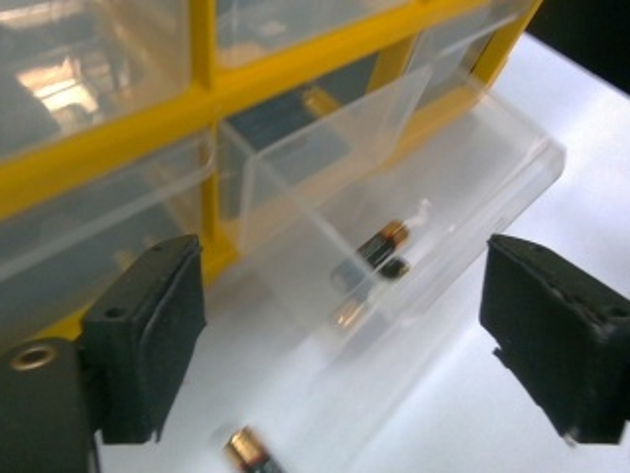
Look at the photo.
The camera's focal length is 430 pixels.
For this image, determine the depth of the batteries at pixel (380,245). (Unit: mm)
224 mm from the camera.

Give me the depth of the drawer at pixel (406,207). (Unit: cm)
Estimated at 28.8 cm.

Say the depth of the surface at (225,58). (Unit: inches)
5.6 in or so.

